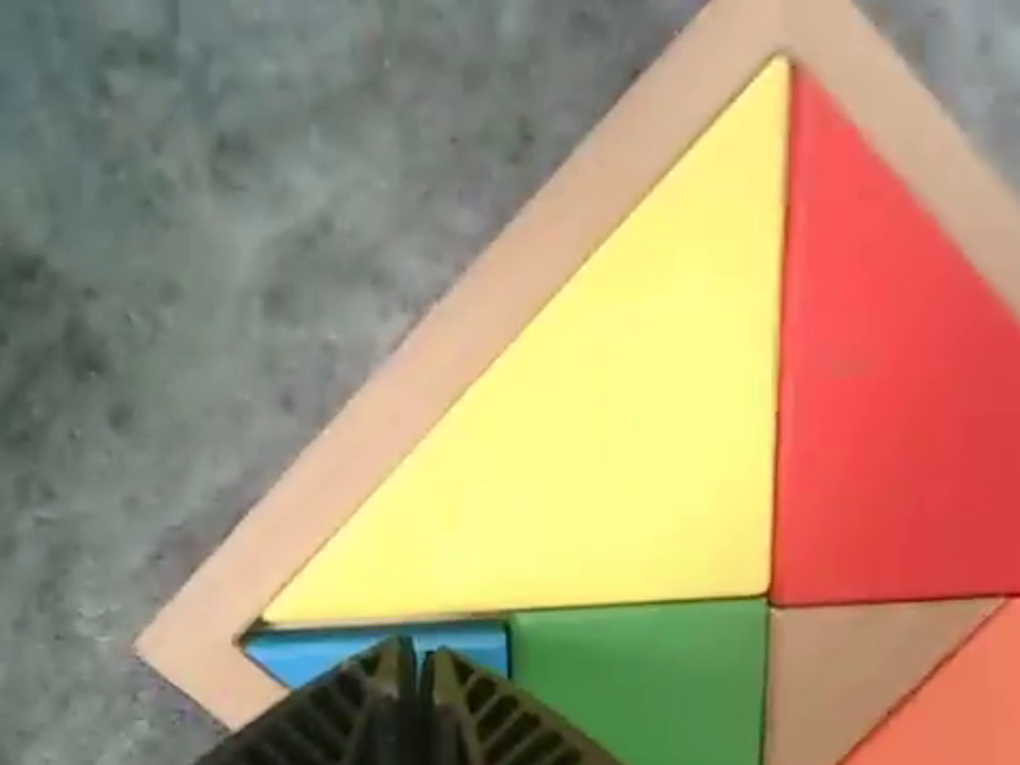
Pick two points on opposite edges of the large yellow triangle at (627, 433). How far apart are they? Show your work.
Physical size ~ 4.6 cm
Edge pixels: (522, 337), (768, 563)
Apparent size = sqrt((768 - 522)**2 + (563 - 337)**2) = 334 px
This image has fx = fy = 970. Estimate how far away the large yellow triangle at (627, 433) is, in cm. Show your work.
Distance from the camera = focal length * physical size / apparent size = 970 * 4.6 / 334 = 13.4 cm
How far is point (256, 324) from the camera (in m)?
0.131
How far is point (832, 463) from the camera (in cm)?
13.2
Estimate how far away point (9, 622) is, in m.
0.136
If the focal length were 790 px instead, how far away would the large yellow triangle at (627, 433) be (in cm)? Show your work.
Distance from the camera = focal length * physical size / apparent size = 790 * 4.6 / 334 = 10.9 cm
